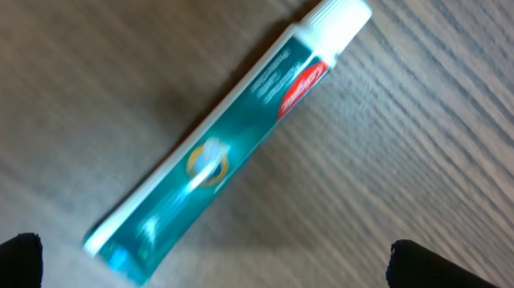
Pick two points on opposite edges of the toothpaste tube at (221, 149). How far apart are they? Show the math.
Physical span ≈ 14.6 cm
Edge pixels: (109, 265), (365, 2)
Span in pixels = √((365 − 109)² + (265 − 2)²) = 367 px
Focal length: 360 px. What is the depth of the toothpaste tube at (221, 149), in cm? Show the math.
Depth = focal length × physical span ÷ span in pixels = 360 × 14.6 ÷ 367 = 14.3 cm
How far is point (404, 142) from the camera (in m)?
0.147
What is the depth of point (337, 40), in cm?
11.9
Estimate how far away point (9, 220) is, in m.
0.160
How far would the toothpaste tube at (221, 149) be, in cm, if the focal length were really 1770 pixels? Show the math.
Depth = focal length × physical span ÷ span in pixels = 1770 × 14.6 ÷ 367 = 70.4 cm
